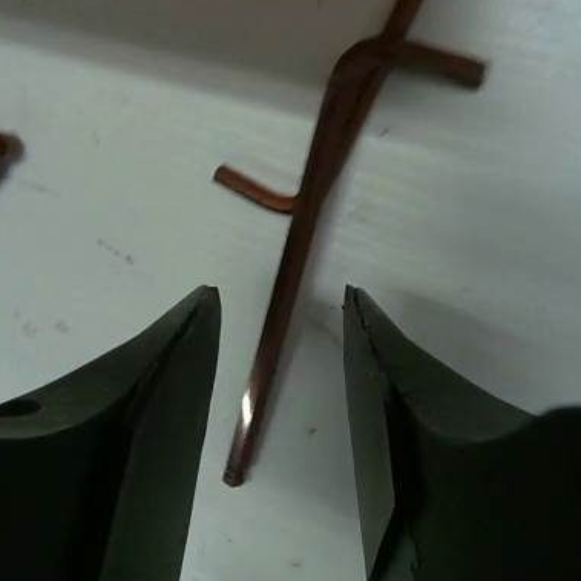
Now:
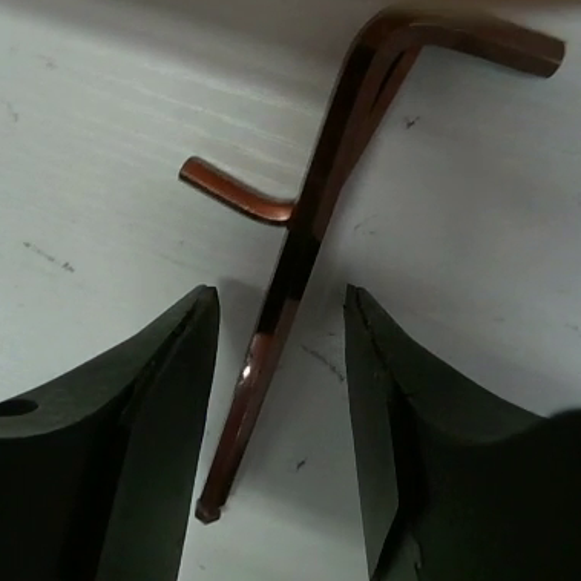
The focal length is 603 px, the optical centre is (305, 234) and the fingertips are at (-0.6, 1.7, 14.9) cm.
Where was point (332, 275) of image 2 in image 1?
[329, 255]
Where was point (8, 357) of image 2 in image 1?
[78, 339]
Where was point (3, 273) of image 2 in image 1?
[80, 267]
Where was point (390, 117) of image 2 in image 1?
[366, 128]
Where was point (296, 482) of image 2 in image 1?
[309, 452]
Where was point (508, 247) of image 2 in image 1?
[464, 227]
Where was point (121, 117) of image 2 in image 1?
[173, 138]
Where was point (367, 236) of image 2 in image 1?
[357, 222]
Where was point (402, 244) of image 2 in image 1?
[382, 227]
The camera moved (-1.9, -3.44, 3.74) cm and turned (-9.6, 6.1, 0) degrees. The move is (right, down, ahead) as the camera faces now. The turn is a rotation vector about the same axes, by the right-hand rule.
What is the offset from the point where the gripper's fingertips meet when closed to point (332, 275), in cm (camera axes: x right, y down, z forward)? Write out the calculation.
Same point in image 1: (329, 255)
Lens distortion: small
With the camera's turn undone = (329, 255) rotated by (9.6, -6.1, 0) degrees = (265, 153)
Shift in y = 153 - 275 = -122 px
Pixels from centre = 153 - 234 = -81 px
Depth = (focal length × move down - pixels from centre × move ahead) / shift = (603 × (-3.44) - (-81) × 3.74) / (-122) = (-2074.32 - (-302.94)) / (-122) = -1771.38 / (-122) = 14.5 cm
Right of the camera = (x - centre x) × depth / focal length = (332 - 305) × 14.5 / 603 = 0.6 cm
Down from the camera = (y - centre y) × depth / focal length = (275 - 234) × 14.5 / 603 = 1.0 cm
Offset = (right, down, depth) - fingertips = (0.6, 1.0, 14.5) - (-0.6, 1.7, 14.9) = (1.2, -0.7, -0.4) cm
Would the fingertips close on that exact spot? yes
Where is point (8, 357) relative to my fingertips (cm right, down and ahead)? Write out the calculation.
Same point in image 1: (78, 339)
Lens distortion: small
With the camera's turn undone = (78, 339) rotated by (9.6, -6.1, 0) degrees = (5, 239)
Shift in y = 239 - 357 = -118 px
Pixels from centre = 239 - 234 = 5 px
Depth = (focal length × move down - pixels from centre × move ahead) / shift = (603 × (-3.44) - 5 × 3.74) / (-118) = (-2074.32 - 18.7) / (-118) = -2093.02 / (-118) = 17.7 cm
Right of the camera = (x - centre x) × depth / focal length = (8 - 305) × 17.7 / 603 = -8.7 cm
Down from the camera = (y - centre y) × depth / focal length = (357 - 234) × 17.7 / 603 = 3.6 cm
Offset = (right, down, depth) - fingertips = (-8.7, 3.6, 17.7) - (-0.6, 1.7, 14.9) = (-8.1, 1.9, 2.8) cm
Would the fingertips close on that exact spot? no
